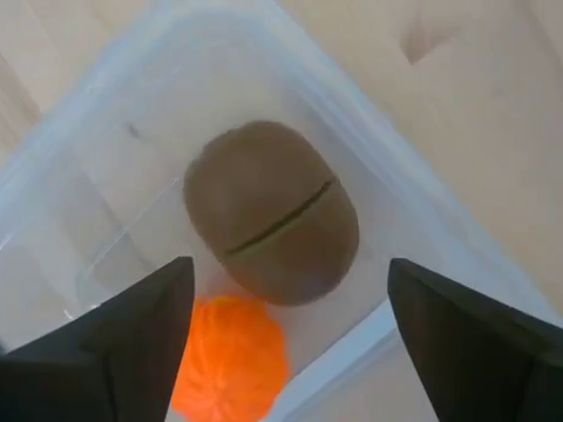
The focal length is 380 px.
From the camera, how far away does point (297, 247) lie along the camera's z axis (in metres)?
0.118

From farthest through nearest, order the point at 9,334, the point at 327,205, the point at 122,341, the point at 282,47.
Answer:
the point at 9,334, the point at 282,47, the point at 327,205, the point at 122,341

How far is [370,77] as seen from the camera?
155 millimetres

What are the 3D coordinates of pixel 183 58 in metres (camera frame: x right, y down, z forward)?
(-0.040, -0.063, 0.156)

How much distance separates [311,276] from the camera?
0.403 ft

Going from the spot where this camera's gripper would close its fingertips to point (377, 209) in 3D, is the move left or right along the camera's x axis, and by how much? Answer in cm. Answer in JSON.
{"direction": "right", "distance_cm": 3.4}

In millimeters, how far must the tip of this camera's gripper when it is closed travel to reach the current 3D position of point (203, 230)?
38

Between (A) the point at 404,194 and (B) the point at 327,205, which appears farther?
(A) the point at 404,194

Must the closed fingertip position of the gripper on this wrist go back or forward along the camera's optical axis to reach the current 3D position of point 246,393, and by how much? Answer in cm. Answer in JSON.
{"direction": "forward", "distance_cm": 3.1}

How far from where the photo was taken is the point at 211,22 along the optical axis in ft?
0.503

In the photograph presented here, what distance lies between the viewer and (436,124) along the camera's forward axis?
0.157 m

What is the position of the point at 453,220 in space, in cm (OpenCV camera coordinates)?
(7.2, 0.4, 16.3)

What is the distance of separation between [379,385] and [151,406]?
134 millimetres

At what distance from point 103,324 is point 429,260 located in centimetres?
13.9

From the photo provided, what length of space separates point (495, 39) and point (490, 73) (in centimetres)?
1.3

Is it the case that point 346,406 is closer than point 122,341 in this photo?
No

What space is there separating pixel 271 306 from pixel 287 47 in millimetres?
111

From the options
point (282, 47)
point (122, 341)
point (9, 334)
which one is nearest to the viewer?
point (122, 341)

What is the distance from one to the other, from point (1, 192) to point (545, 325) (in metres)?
0.202

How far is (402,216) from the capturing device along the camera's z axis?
0.537 feet

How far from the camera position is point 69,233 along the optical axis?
6.71 inches

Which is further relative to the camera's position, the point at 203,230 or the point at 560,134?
the point at 560,134

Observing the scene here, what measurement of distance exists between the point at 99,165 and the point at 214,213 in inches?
3.00

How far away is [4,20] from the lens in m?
0.156

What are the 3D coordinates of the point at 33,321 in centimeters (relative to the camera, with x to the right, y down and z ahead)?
(-11.9, 5.3, 17.8)

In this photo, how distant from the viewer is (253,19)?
0.152 metres

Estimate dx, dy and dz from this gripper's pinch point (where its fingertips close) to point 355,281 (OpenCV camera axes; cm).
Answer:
(2.6, 1.2, 6.0)
